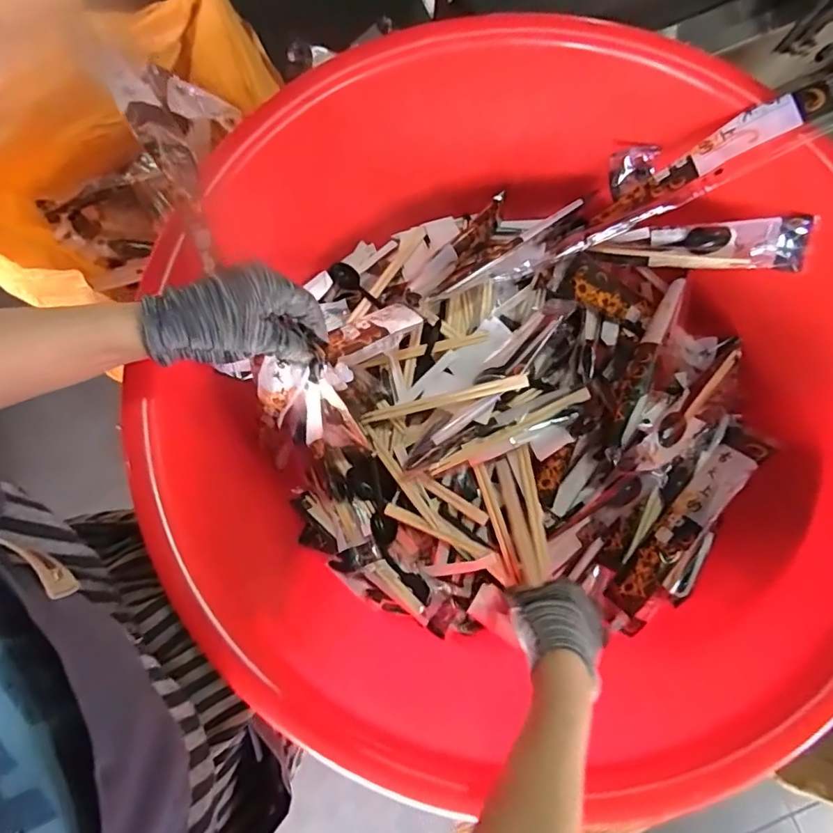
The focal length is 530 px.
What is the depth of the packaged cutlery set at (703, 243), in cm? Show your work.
Edge pixels: (591, 251), (810, 240)
True size ~ 23.3 cm
Size in the image = sqrt((810 - 591)**2 + (251 - 240)**2) = 219 px
Distance = focal length * true size / size in the image = 530 * 23.3 / 219 = 56.4 cm
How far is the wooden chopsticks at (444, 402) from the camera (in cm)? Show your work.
Edge pixels: (362, 420), (528, 380)
True size ~ 18.5 cm
Size in the image = sqrt((528 - 362)**2 + (420 - 380)**2) = 171 px
Distance = focal length * true size / size in the image = 530 * 18.5 / 171 = 57.3 cm
